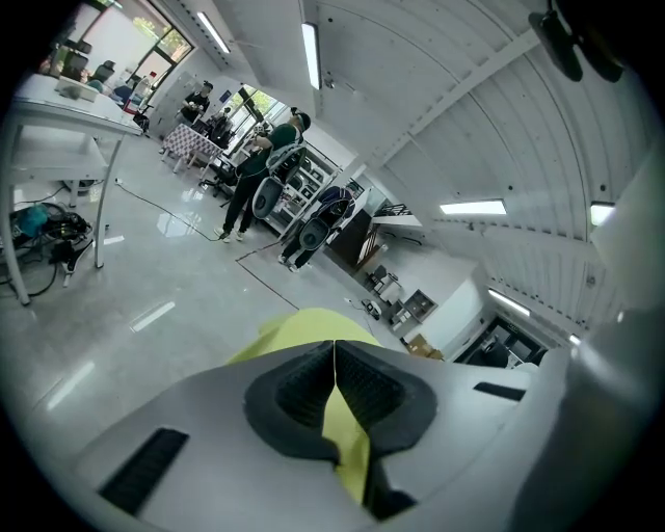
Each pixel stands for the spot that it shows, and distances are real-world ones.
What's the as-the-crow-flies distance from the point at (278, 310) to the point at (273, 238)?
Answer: Approx. 186.1 centimetres.
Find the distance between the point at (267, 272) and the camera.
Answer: Approx. 185.1 centimetres.
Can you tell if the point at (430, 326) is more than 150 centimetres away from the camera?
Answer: Yes.
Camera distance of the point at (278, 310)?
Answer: Approx. 146.8 centimetres.
